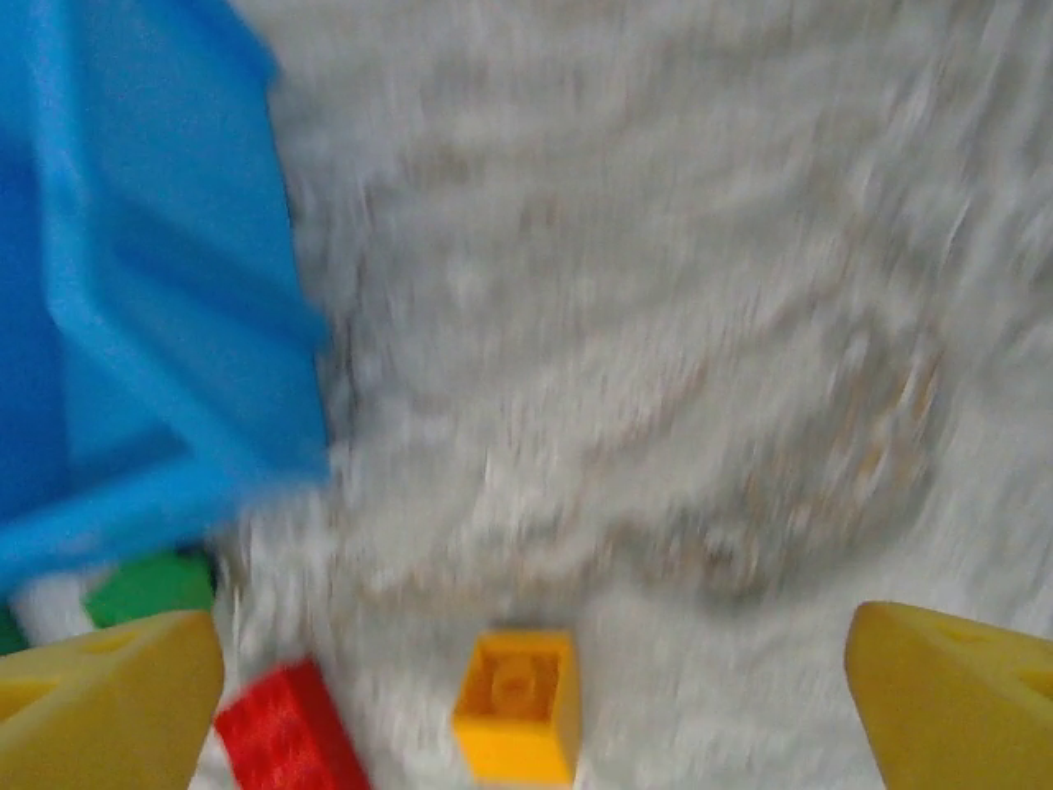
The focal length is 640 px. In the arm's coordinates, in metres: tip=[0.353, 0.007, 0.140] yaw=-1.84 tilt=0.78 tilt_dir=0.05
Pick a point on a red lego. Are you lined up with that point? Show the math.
Red lego: pixel (287, 741)
Going straight down, the gripper lands at: (648, 608)
Offset right in the picture ≈ -0.118 m
Offset up in the picture ≈ -0.040 m
Picture right, in the arm's axes = (cos(yaw), sin(yaw)) = (cos(-1.84), sin(-1.84)) = (-0.266, -0.964)
Picture up, in the arm's axes = (-sin(yaw), cos(yaw)) = (0.964, -0.266)
Move = offset right · picture right + offset up · picture up = -0.118 · (-0.266, -0.964) + (-0.040) · (0.964, -0.266) = (-0.007, 0.124) m
New position = tip + move = (0.353, 0.007) + (-0.007, 0.124) = (0.346, 0.131) m
Length of the move = √((-0.007)² + 0.124²) = 0.124 m
Lined up (within 0.02 m)? 0.124 ≥ 0.02, so no
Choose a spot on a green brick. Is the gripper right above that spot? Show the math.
Green brick: pixel (166, 583)
Going straight down, the gripper lands at: (648, 608)
Offset right in the picture ≈ -0.172 m
Offset up in the picture ≈ 0.011 m
Picture right, in the arm's axes = (cos(yaw), sin(yaw)) = (cos(-1.84), sin(-1.84)) = (-0.266, -0.964)
Picture up, in the arm's axes = (-sin(yaw), cos(yaw)) = (0.964, -0.266)
Move = offset right · picture right + offset up · picture up = -0.172 · (-0.266, -0.964) + 0.011 · (0.964, -0.266) = (0.056, 0.163) m
New position = tip + move = (0.353, 0.007) + (0.056, 0.163) = (0.409, 0.170) m
Length of the move = √(0.056² + 0.163²) = 0.172 m
Lined up (within 0.02 m)? 0.172 ≥ 0.02, so no
